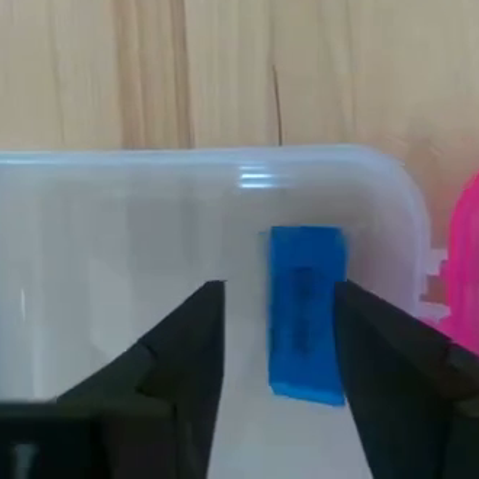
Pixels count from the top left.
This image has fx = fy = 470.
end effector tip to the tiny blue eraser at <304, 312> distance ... 1.2 cm
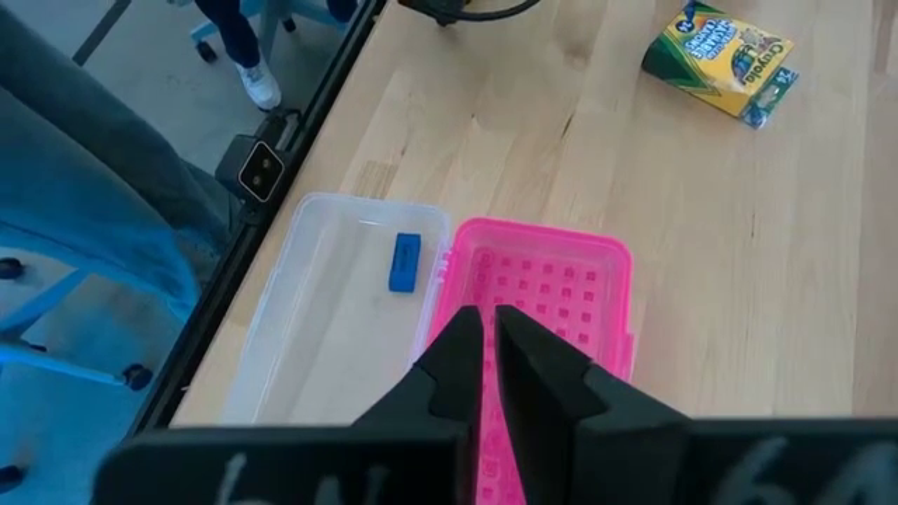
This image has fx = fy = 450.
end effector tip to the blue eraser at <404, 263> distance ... 27.0 cm
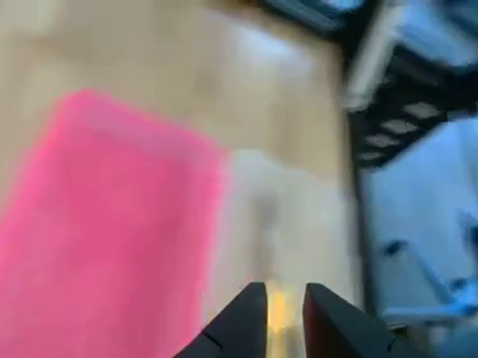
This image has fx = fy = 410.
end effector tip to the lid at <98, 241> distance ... 23.3 cm
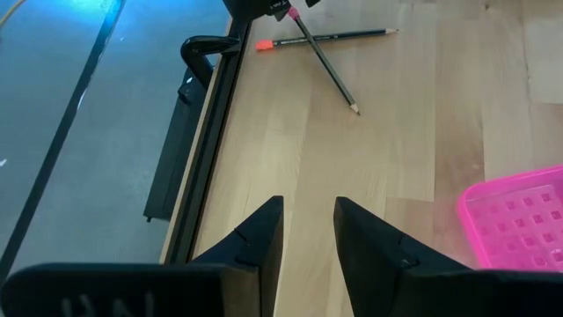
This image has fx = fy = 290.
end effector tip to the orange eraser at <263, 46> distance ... 31.9 cm
